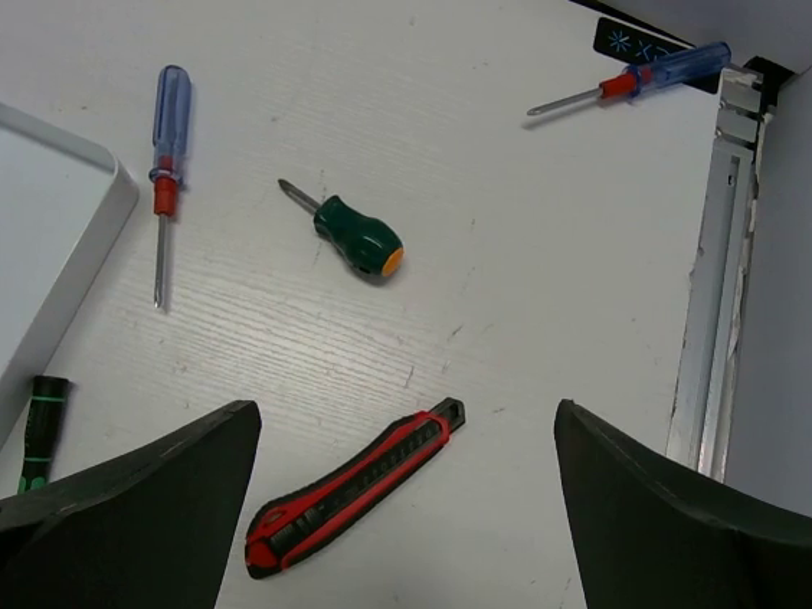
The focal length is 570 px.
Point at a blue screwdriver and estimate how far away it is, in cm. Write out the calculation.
Location: (174, 87)
Opposite edges: (155, 302), (176, 67)
Size in the image = √((176 - 155)² + (302 - 67)²) = 236 px
Physical size ≈ 15.9 cm
Depth = focal length × physical size / size in the image = 570 × 15.9 / 236 = 38.4 cm
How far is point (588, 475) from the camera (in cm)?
12.2
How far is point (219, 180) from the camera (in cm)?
37.7
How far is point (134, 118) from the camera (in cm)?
37.5
